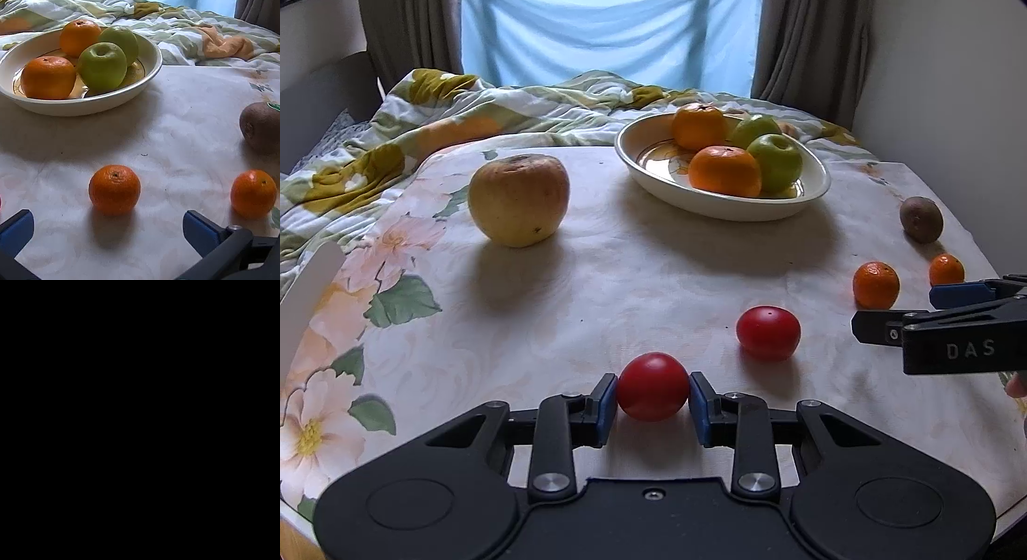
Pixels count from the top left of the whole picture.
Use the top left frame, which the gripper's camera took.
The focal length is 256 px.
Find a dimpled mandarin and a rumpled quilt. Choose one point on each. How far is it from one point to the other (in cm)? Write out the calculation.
Dimpled mandarin: pixel (114, 189), depth: about 16.6 cm
Rumpled quilt: pixel (52, 7), depth: about 85.9 cm
Difference in the image plane: about 62.3 cm
Depth difference = 85.9 - 16.6 = 69.3 cm
Distance = sqrt(difference in the image plane^2 + depth difference^2) = sqrt(62.3^2 + 69.3^2) = 93.2 cm
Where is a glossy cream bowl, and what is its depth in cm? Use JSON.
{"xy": [144, 79], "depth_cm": 23.6}
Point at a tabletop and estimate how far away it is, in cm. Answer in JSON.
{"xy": [171, 134], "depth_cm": 23.3}
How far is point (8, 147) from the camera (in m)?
0.229
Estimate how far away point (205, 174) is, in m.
0.200
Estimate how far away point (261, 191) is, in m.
0.153
